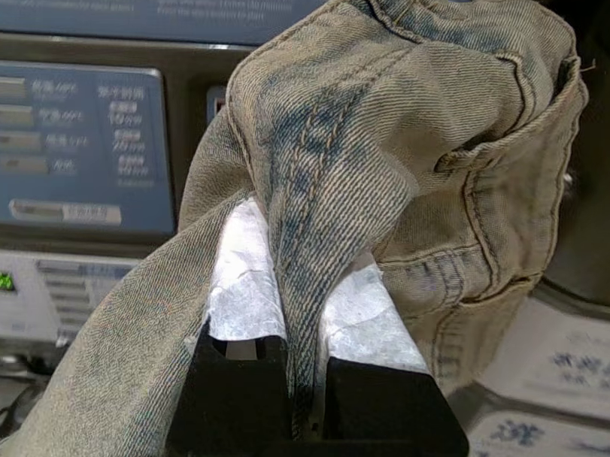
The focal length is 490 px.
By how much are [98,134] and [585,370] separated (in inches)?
13.70

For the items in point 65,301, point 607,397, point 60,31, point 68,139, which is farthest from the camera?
point 607,397

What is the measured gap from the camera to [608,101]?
0.802 feet

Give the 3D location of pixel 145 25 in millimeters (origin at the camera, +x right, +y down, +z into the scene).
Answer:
(-67, -85, 198)

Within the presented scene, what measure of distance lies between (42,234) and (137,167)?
0.09 meters

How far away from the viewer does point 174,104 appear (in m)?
0.23

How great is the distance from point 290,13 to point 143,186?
120 mm

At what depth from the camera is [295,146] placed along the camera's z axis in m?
0.12

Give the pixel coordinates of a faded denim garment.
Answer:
(379, 128)

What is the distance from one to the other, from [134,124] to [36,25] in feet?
0.19

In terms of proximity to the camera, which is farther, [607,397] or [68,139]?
[607,397]

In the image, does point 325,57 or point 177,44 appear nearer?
point 325,57

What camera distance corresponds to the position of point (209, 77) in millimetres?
218

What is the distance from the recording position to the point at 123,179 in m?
0.25

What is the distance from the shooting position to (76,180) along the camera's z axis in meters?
0.25

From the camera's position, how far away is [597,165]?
0.857 feet

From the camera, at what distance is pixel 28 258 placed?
0.30 metres

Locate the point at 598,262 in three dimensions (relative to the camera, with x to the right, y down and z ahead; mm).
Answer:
(162, 19, 291)
